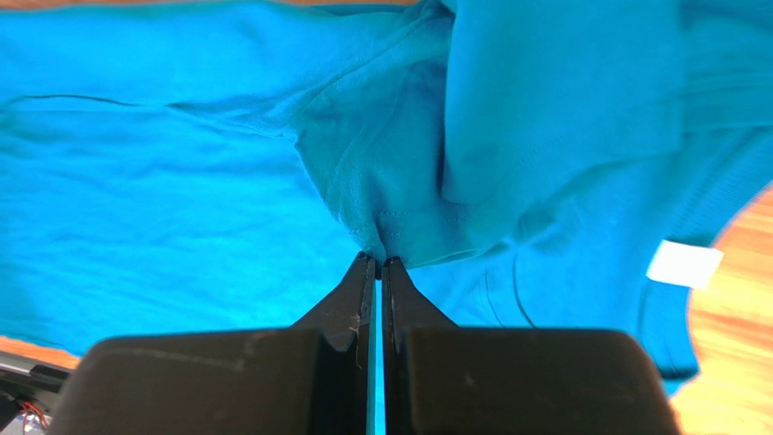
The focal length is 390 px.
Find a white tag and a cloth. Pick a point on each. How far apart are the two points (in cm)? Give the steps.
White tag: at (683, 266), depth: about 19.4 cm
Cloth: at (519, 138), depth: about 16.7 cm
Difference in the image plane: about 11.0 cm
Depth difference = 19.4 - 16.7 = 2.7 cm
Total distance = sqrt(difference in the image plane^2 + depth difference^2) = sqrt(11.0^2 + 2.7^2) = 11.3 cm
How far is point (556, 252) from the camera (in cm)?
20.7
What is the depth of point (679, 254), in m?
0.191
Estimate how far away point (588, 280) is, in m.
0.212
